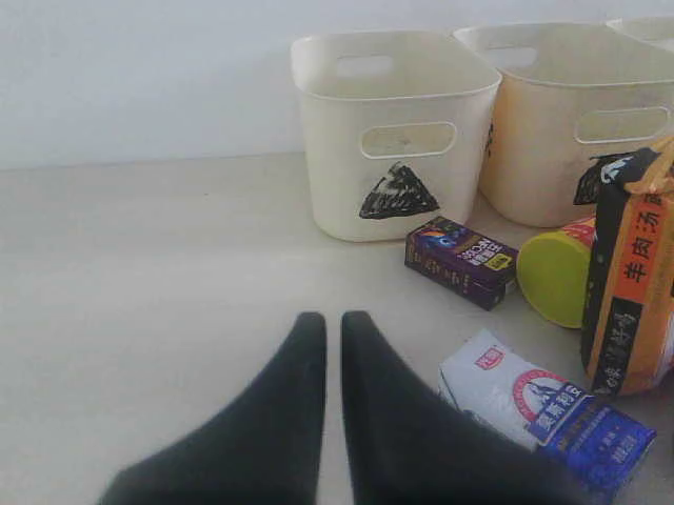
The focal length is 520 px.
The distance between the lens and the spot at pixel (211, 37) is 59.6cm.
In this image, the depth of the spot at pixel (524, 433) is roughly 25.3cm.
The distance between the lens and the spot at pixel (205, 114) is 64.0cm.
